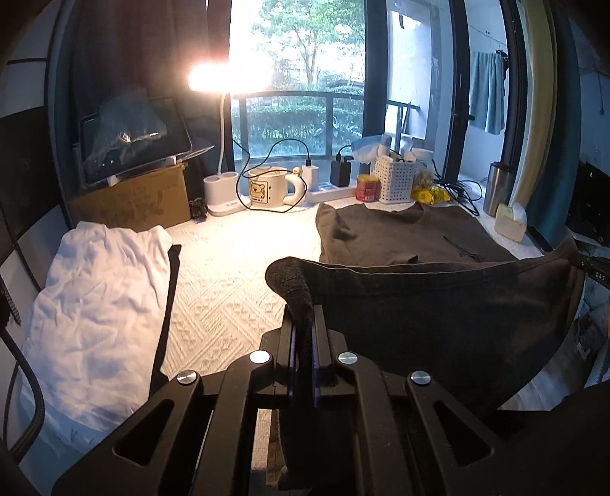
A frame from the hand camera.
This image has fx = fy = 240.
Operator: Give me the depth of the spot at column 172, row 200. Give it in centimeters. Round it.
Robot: 43 cm
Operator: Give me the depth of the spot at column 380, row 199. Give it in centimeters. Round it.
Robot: 58 cm
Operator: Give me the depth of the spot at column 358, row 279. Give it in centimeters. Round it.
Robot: 15 cm
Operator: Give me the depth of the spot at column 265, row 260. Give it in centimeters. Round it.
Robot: 37 cm
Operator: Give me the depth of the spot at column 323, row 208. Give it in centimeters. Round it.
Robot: 44 cm
